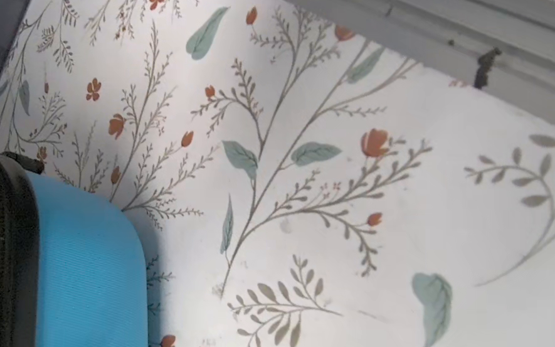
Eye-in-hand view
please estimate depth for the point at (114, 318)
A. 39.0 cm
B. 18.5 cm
B
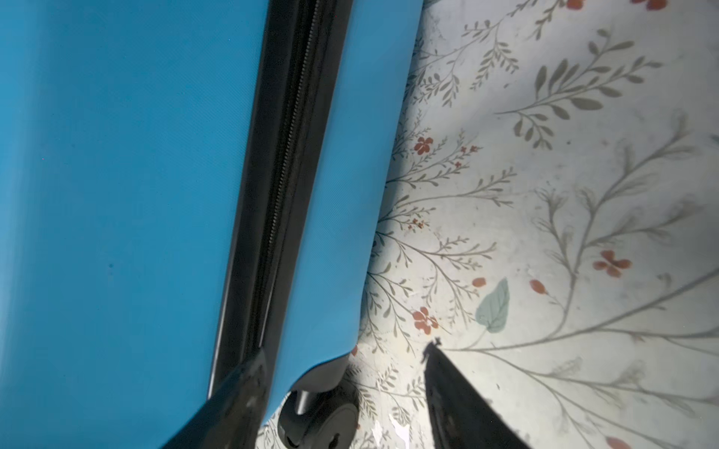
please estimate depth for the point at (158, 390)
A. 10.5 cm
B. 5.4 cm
A
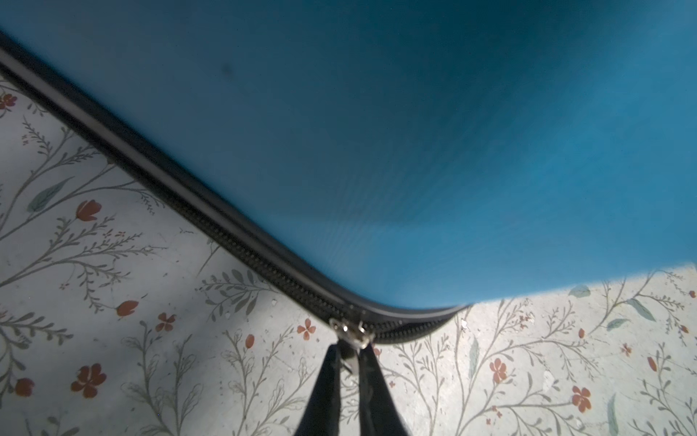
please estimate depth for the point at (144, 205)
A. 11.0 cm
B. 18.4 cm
B
